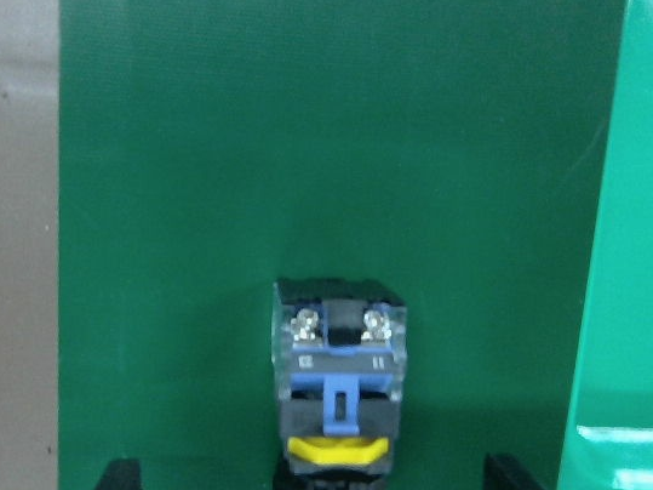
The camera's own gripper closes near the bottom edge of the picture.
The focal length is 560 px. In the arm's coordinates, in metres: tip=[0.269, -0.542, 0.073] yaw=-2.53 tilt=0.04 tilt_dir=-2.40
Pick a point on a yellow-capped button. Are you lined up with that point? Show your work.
Yellow-capped button: pixel (315, 449)
Spot straight below the gripper: (309, 469)
Offset right in the picture ≈ 0.000 m
Offset up in the picture ≈ 0.012 m
Picture right, in the arm's axes = (cos(yaw), sin(yaw)) = (cos(-2.53), sin(-2.53)) = (-0.819, -0.574)
Picture up, in the arm's axes = (-sin(yaw), cos(yaw)) = (0.574, -0.819)
Move = offset right · picture right + offset up · picture up = 0.000 · (-0.819, -0.574) + 0.012 · (0.574, -0.819) = (0.007, -0.010) m
Goal = tip + move = (0.269, -0.542) + (0.007, -0.010) = (0.276, -0.552) m
Distance to move = √(0.007² + (-0.010)²) = 0.012 m
Lined up (within 0.02 m)? 0.012 < 0.02, so yes
